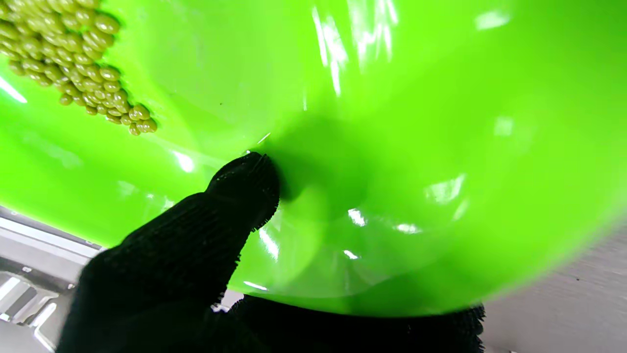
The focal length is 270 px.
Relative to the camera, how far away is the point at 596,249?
10.8cm

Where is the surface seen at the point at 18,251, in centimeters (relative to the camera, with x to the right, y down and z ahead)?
(-37.7, 8.3, 34.4)

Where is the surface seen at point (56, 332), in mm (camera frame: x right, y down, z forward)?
(-274, 158, 289)

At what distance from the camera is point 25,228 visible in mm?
367

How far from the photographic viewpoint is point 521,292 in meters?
0.165

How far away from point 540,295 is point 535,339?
4.24 inches

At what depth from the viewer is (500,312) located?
20.1 centimetres

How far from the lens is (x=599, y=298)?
141 mm

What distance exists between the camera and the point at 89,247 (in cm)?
35.5

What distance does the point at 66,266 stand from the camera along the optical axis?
1.105 feet

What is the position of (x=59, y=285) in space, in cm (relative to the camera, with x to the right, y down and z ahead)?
(-30.0, 11.9, 32.1)

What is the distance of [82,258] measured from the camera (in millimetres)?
345

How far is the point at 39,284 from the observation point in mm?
320
